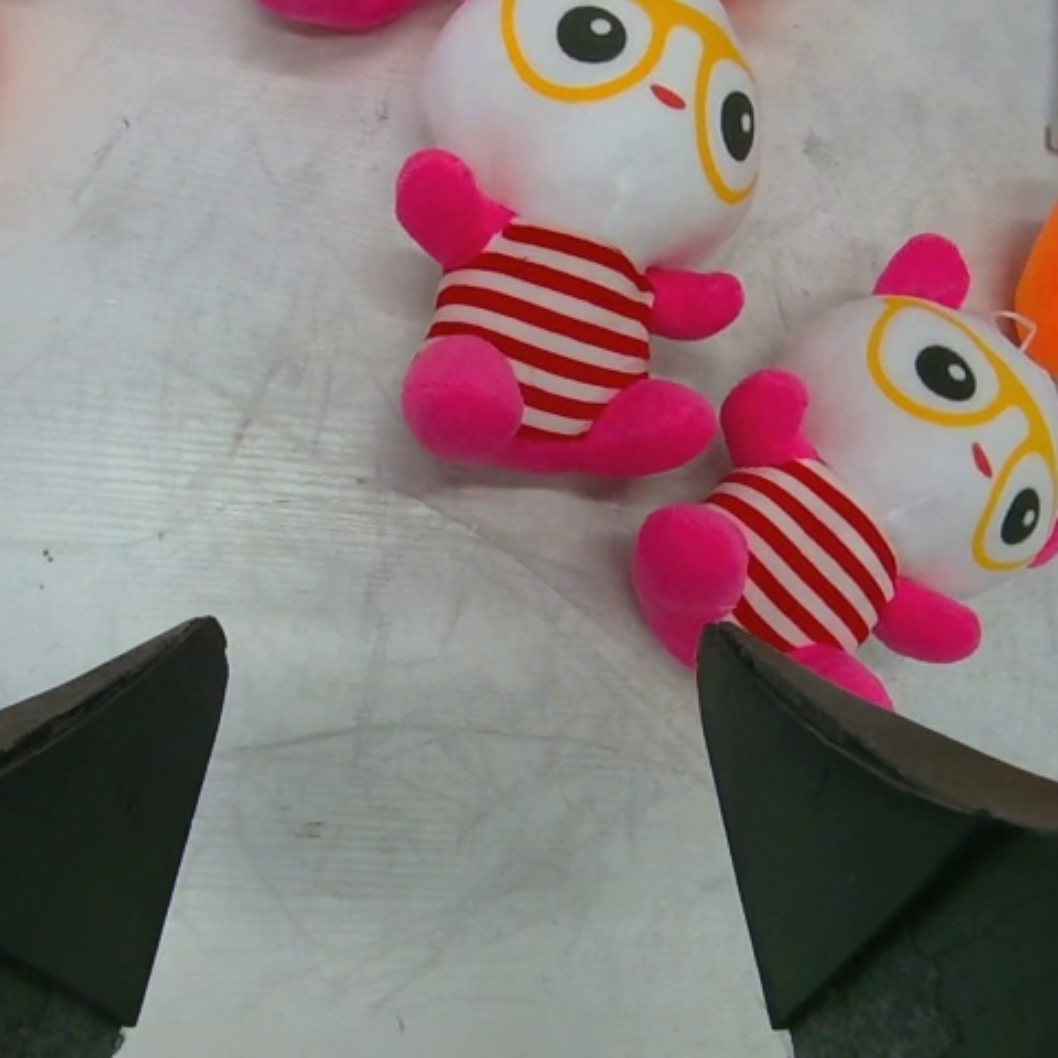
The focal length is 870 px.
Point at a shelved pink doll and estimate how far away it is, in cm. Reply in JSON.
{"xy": [898, 483], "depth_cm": 29.8}
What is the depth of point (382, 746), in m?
0.33
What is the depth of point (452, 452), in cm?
27.3
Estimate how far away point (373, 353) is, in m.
0.33
